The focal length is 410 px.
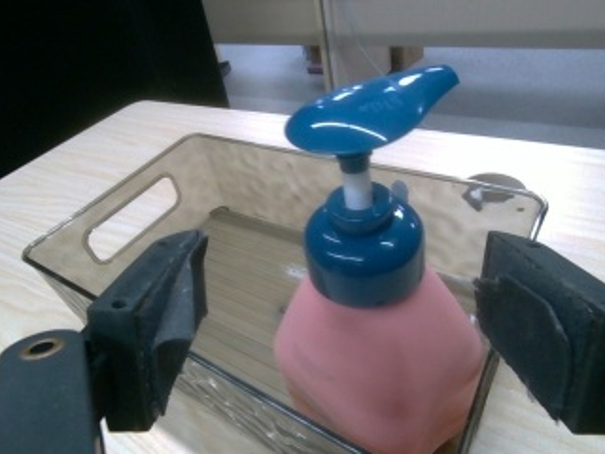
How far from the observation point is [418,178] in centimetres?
24.6

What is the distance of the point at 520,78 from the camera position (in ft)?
6.29

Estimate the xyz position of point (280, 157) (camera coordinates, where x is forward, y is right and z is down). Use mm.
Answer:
(300, -16, -50)

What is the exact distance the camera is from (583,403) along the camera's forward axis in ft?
0.22

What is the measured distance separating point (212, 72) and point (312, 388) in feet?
4.38

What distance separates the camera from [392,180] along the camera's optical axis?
25.7 centimetres

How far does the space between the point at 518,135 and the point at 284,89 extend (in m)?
1.21

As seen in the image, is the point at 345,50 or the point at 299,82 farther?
the point at 299,82

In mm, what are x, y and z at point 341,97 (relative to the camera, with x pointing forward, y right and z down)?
(102, 10, -32)

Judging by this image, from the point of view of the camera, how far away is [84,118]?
1068 millimetres

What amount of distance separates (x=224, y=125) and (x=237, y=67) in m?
2.34

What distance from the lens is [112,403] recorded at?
0.07 metres

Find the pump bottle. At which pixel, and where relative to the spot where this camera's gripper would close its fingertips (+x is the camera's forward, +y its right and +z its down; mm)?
(377, 369), offset (17, 14, 38)

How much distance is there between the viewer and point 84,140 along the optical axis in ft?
1.83

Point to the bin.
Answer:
(131, 203)

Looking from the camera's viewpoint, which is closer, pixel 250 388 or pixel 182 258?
pixel 182 258

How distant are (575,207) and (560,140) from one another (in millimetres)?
1446

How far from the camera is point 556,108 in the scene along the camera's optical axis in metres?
1.67

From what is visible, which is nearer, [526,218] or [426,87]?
[426,87]
